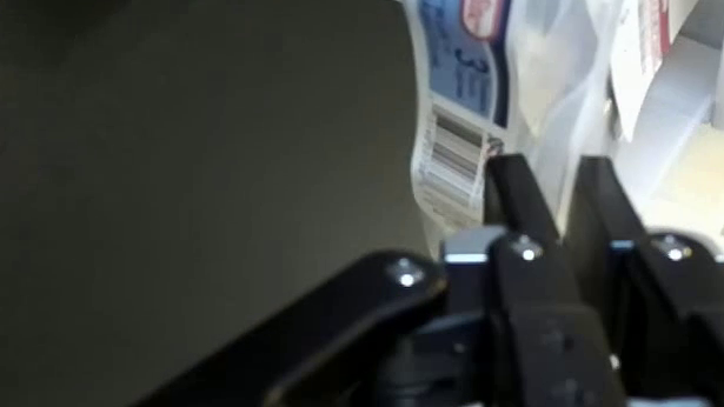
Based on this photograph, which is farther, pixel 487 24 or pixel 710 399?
pixel 487 24

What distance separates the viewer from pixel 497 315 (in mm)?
112

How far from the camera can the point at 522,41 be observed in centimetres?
14.6

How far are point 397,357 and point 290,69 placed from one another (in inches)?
10.18

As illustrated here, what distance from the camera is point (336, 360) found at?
0.344 feet

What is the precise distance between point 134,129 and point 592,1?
209 mm

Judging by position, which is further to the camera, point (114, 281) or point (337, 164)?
point (337, 164)

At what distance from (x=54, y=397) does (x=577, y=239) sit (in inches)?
9.62

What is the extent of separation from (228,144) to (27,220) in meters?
0.093

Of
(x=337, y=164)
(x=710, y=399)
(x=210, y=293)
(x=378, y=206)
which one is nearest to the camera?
(x=710, y=399)

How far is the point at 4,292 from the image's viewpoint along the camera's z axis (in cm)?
29.2

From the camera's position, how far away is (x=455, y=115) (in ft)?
0.577

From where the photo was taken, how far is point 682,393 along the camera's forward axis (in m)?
0.111

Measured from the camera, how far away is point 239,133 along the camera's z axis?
1.171 ft

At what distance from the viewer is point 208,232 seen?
14.59 inches

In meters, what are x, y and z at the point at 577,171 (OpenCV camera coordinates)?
(0.041, -0.006, 0.163)

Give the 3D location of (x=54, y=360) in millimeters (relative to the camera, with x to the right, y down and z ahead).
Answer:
(-112, 57, 328)

